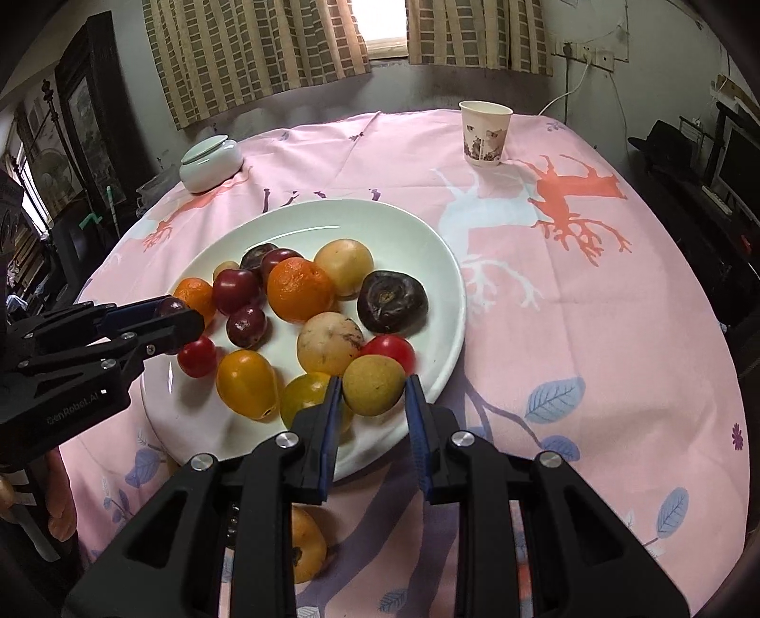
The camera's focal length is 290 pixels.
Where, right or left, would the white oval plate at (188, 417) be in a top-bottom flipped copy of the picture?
Left.
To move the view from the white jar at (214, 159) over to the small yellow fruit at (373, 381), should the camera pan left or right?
Right.
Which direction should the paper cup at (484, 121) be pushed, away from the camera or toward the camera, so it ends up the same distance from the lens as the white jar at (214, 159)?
Away from the camera.
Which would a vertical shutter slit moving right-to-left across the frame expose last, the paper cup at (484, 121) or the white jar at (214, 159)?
The white jar.
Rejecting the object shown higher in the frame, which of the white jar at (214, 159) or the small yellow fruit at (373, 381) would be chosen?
The small yellow fruit.
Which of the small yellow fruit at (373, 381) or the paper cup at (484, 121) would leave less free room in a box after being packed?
The paper cup.
